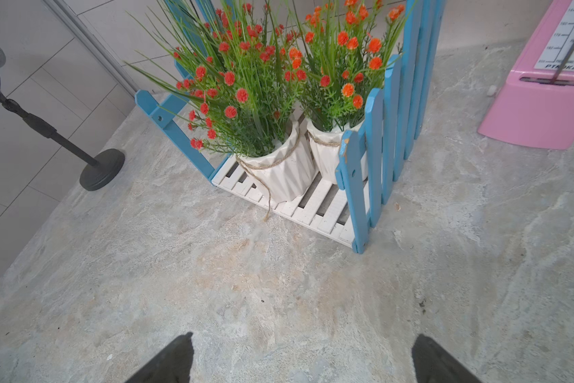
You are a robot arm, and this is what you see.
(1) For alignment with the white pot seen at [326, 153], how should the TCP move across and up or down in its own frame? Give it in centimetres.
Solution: 2.5 to the right and 2.5 up
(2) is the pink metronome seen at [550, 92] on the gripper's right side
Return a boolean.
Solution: true
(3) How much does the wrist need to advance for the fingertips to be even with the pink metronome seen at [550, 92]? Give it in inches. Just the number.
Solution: 8.2
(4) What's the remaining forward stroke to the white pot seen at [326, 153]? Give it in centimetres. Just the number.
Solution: 21.3
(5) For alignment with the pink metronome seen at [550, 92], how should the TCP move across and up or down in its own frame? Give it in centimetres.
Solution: 25.8 to the right and 8.7 up
